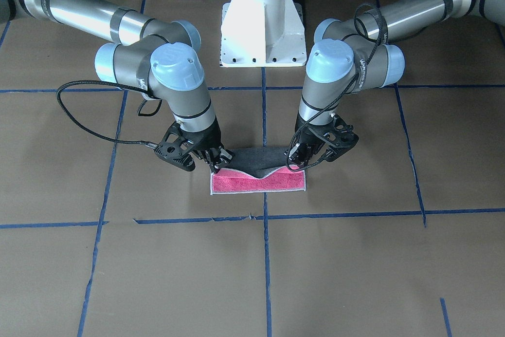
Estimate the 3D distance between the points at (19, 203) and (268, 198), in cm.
61.0
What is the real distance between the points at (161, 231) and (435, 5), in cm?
81.0
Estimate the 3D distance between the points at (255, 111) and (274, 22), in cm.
26.6
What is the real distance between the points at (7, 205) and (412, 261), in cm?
99.2
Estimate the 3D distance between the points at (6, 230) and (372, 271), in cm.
87.0
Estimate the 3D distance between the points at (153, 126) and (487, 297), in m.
0.94
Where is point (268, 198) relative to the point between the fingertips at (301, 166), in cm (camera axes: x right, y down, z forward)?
-8.2, 8.1, 0.5
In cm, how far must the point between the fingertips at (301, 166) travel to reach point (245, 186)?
15.1
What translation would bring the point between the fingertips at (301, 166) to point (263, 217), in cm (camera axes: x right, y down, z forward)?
-9.4, 12.8, -1.4
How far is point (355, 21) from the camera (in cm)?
70.9
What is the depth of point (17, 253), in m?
0.78
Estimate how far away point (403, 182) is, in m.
0.89
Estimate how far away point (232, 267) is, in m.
0.78
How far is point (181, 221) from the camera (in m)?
0.82
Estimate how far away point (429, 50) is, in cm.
108.4
